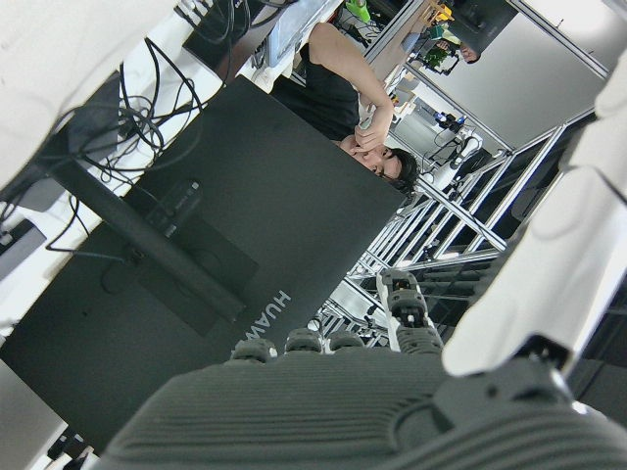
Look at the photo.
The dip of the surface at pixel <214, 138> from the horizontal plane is 82°.
